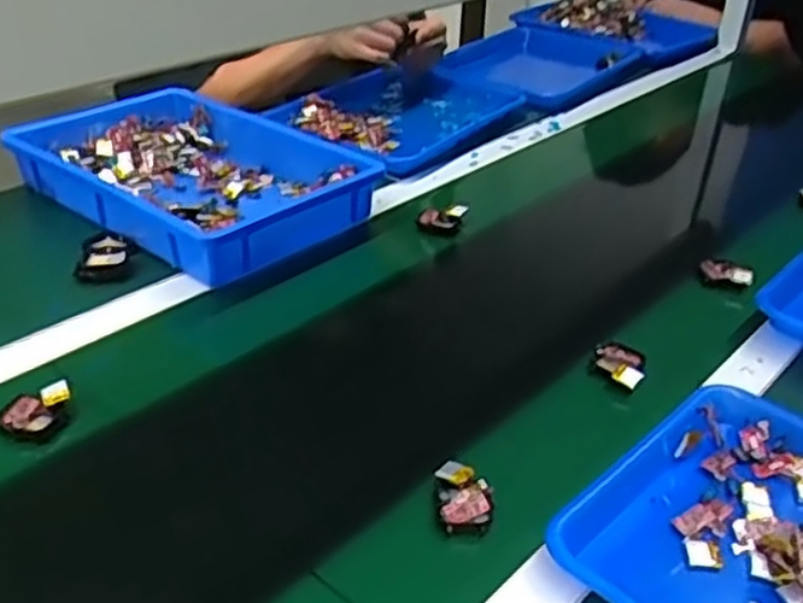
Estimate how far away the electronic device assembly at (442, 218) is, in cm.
94.1
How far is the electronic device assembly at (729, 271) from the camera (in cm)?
88.2
